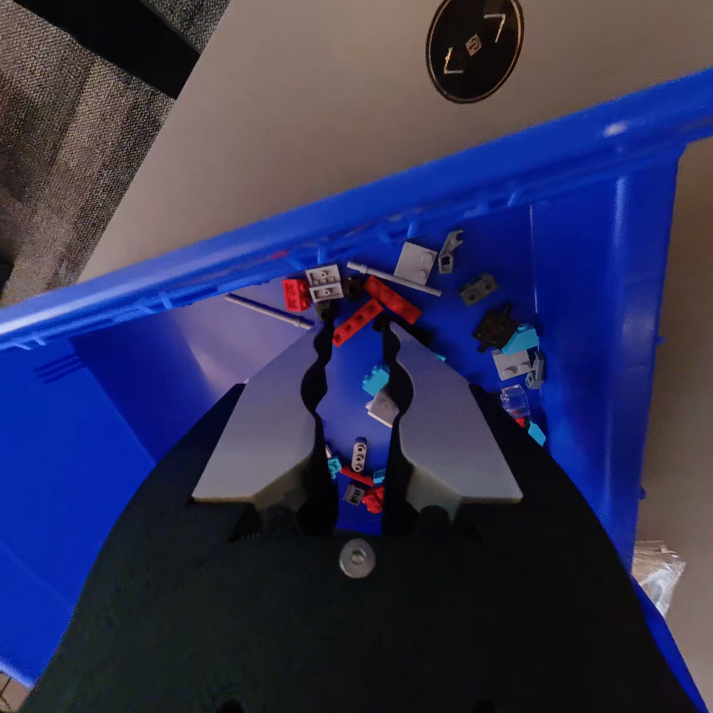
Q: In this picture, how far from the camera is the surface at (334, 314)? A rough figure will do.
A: 15 centimeters.
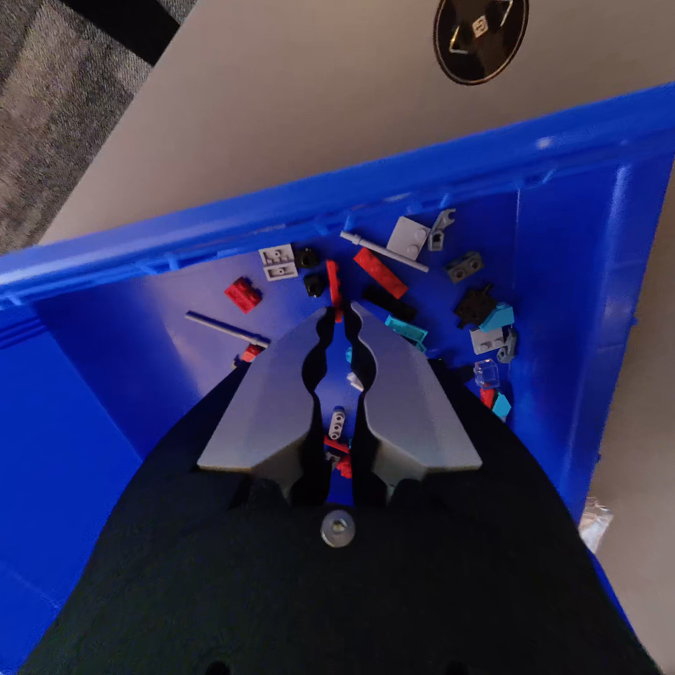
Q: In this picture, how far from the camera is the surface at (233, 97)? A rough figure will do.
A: 12 centimeters.
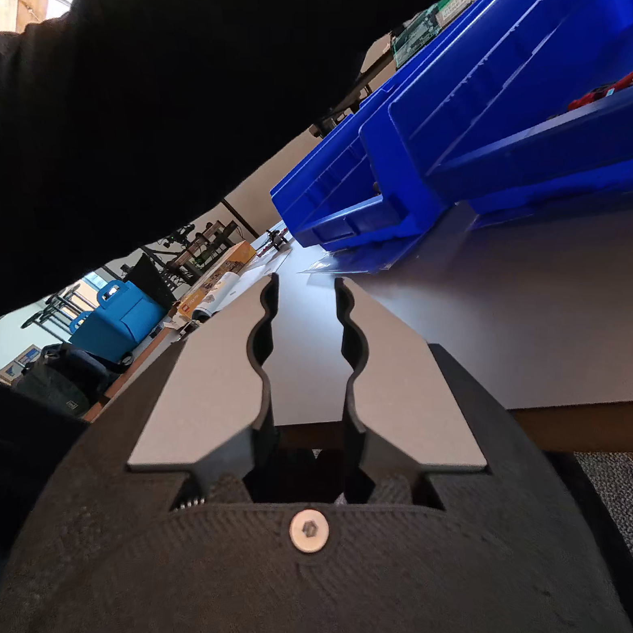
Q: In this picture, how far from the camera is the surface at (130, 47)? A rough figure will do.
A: 19 centimeters.
